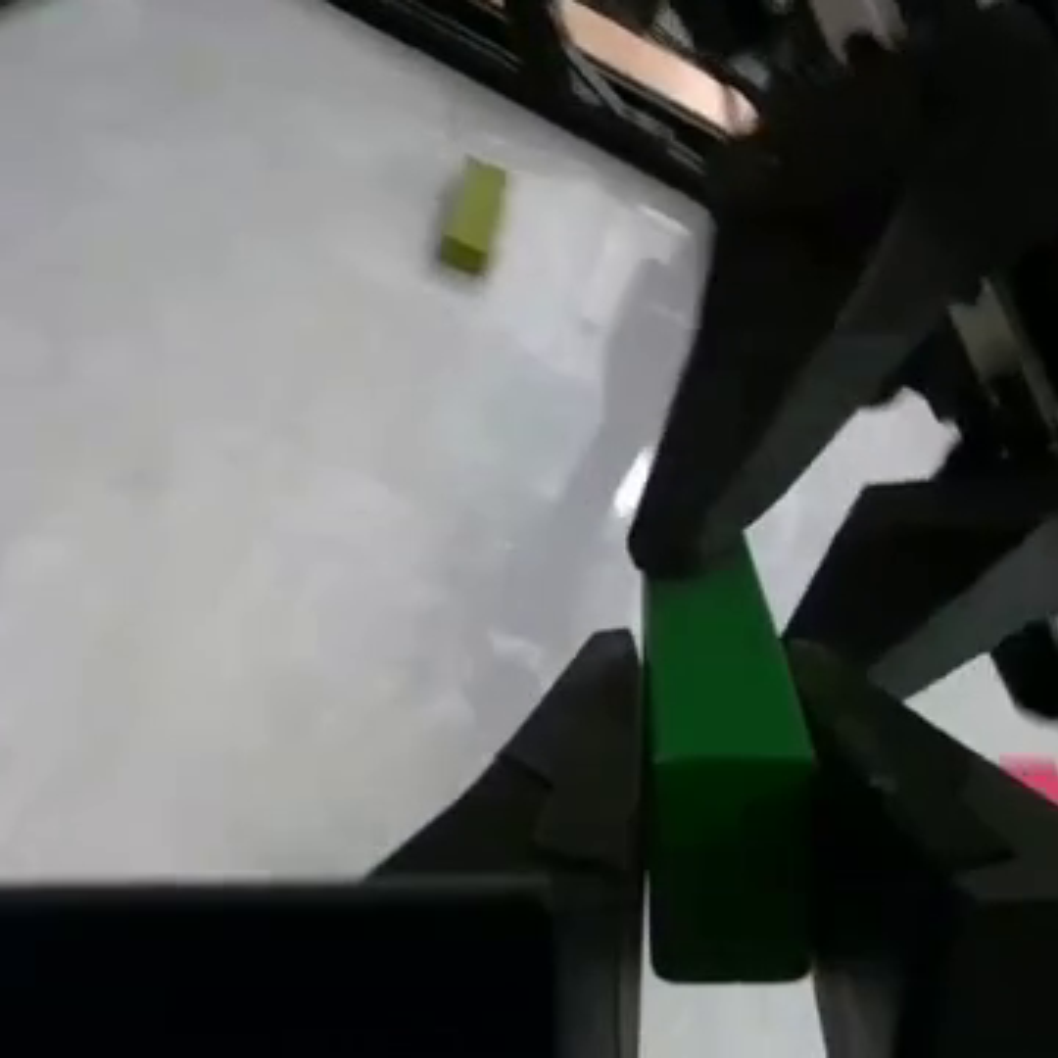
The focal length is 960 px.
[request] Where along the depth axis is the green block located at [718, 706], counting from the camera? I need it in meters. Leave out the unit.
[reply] 0.085
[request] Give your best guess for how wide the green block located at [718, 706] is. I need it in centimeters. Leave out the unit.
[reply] 1.4
